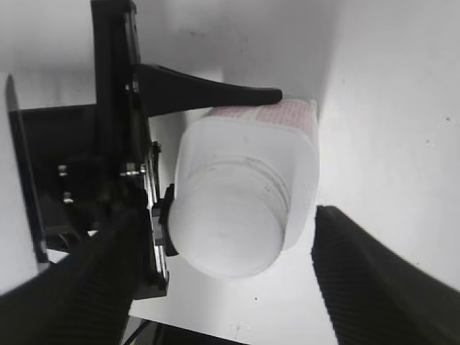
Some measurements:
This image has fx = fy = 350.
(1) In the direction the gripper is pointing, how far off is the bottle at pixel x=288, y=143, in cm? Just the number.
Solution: 1.9
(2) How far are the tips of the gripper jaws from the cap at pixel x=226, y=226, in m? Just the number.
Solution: 0.012
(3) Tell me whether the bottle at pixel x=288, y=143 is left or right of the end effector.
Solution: right
